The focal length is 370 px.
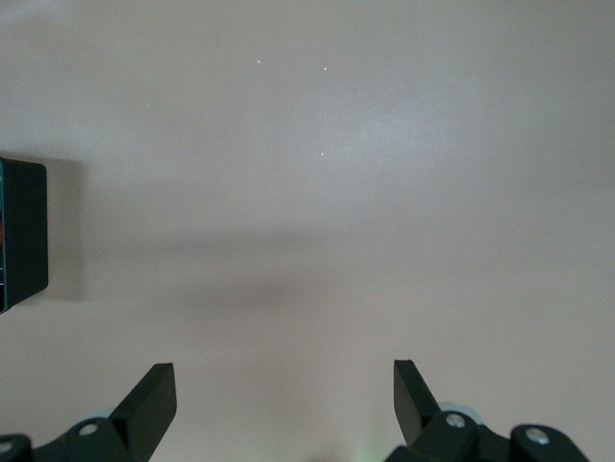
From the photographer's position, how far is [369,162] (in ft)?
2.03

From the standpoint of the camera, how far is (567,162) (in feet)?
1.98

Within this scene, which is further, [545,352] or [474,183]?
[545,352]

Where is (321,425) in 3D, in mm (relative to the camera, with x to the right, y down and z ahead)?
(22, 365, 698)

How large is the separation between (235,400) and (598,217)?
2.342 ft

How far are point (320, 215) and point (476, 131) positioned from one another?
28.8cm

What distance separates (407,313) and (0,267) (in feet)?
2.18

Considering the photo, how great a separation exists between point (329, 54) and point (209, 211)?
325 millimetres

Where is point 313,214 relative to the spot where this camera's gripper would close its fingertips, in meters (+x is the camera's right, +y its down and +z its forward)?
(0.017, -0.091, 0.472)

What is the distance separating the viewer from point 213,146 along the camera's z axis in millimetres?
625

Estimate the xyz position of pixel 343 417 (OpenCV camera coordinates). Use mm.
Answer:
(63, 346, 693)

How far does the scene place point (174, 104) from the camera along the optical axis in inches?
24.27

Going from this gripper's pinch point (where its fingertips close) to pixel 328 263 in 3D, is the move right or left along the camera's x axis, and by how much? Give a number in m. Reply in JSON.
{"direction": "right", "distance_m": 0.042}

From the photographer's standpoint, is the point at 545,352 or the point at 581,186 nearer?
the point at 581,186

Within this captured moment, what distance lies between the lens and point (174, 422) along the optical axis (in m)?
0.71

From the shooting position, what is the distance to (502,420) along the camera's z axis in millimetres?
679

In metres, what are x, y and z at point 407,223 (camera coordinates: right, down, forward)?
(0.166, -0.015, 0.631)

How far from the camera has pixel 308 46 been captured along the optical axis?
0.59 metres

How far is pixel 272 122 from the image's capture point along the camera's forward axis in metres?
0.61

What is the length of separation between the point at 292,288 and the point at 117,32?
514mm

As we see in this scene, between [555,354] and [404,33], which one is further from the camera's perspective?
[555,354]

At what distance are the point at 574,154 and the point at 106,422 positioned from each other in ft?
2.36

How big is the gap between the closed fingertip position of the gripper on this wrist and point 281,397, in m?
0.59

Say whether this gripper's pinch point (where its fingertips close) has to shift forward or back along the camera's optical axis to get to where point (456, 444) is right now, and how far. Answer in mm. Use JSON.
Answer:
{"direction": "back", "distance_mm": 69}

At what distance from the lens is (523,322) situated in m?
0.65
